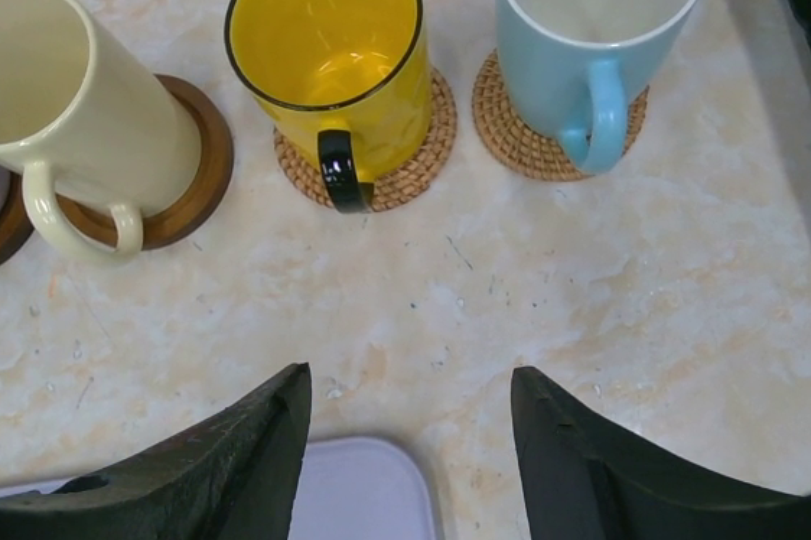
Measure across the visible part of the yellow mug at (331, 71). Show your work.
Actual size: about 8.1 cm
Edge pixels: (271, 116), (422, 4)
Apparent size = sqrt((422 - 271)^2 + (116 - 4)^2) = 188 px
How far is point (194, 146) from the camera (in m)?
0.32
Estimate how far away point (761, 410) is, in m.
0.28
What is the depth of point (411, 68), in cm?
24.3
